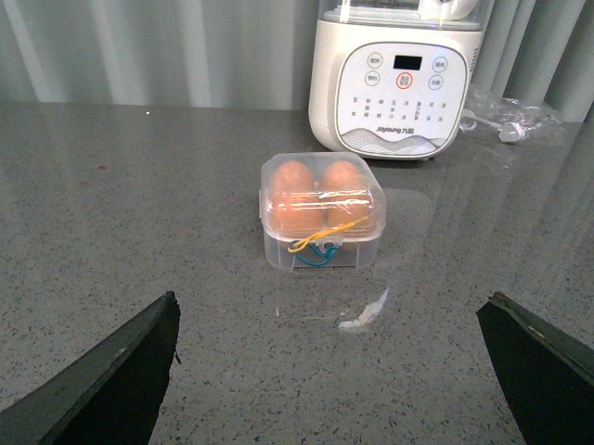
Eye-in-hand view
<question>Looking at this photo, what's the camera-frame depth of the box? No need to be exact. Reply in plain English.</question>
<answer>Seen from the camera, the box lies at a depth of 28 centimetres.</answer>
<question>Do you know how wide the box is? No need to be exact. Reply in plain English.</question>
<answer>To grasp the box, the gripper must open about 10 centimetres.</answer>
